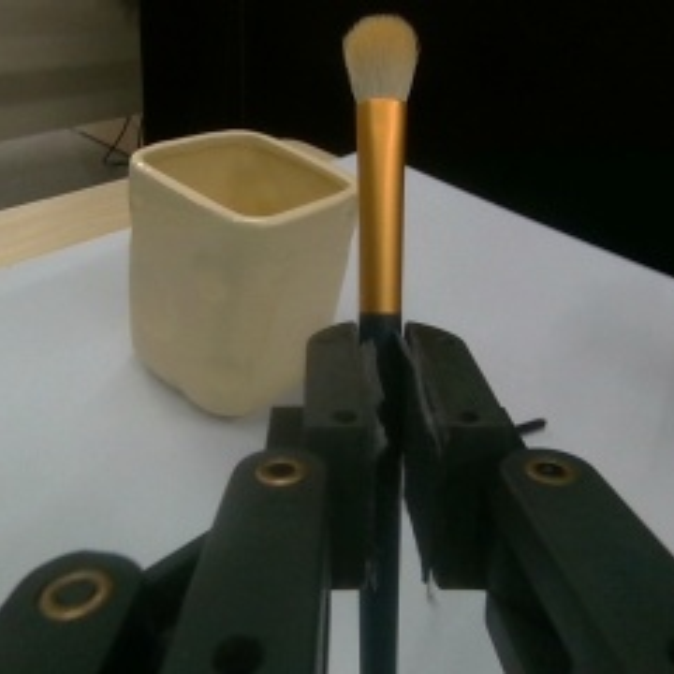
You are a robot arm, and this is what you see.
Quick check: width of the cup located at (237, 265) in centimetres? -> 9.7
What's the camera's distance to the cup located at (237, 265) in centimetres? -> 24.0
So how long's the cup located at (237, 265) in centimetres? -> 13.9
What's the as-the-crow-flies distance from the cup located at (237, 265) to the brush located at (377, 197) in centimetres? -> 15.9
What distance separates the brush located at (377, 197) from the camera in centimetres? -> 8.8
